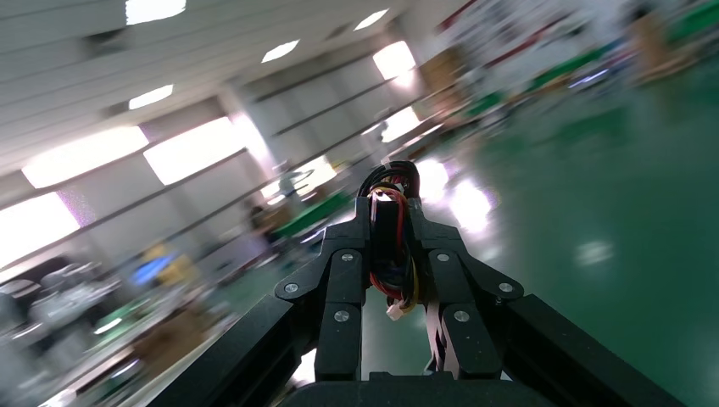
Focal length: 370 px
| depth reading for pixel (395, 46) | 23 ft |
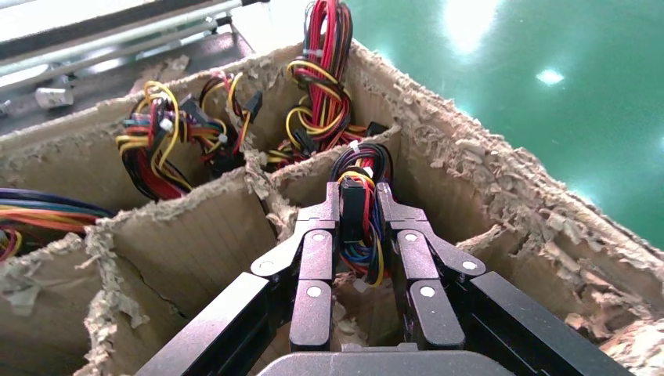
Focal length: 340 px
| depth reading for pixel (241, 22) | 5 ft |
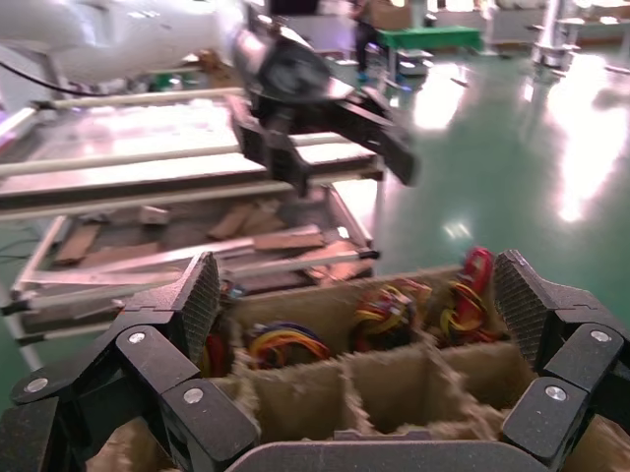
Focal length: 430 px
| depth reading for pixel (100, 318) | 4 ft |
